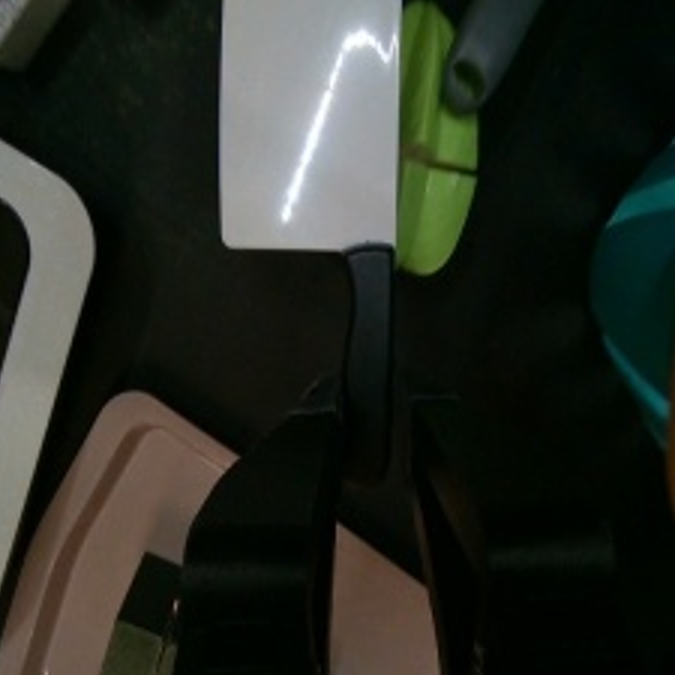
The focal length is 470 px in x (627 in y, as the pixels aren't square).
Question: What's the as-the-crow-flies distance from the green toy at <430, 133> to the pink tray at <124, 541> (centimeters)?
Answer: 19.4

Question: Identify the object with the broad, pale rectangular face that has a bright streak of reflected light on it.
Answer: It's a cleaver-style knife, possibly a toy one.

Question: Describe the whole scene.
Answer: Several items lie on a dark surface in dim light, seen from above the black jaws of a gripper. A cleaver with a shiny blade is in the middle, partly over a bright green object, with a grey handle-like piece nearby. A pale pink tray-like item is at the lower left, a white rounded frame is at the left edge, and a teal item is at the right edge.

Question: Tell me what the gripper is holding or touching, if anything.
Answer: The gripper's jaws are on either side of the dark handle of a cleaver, though it's too dark to tell whether they are touching it.

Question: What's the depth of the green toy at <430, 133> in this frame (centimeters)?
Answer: 16.7

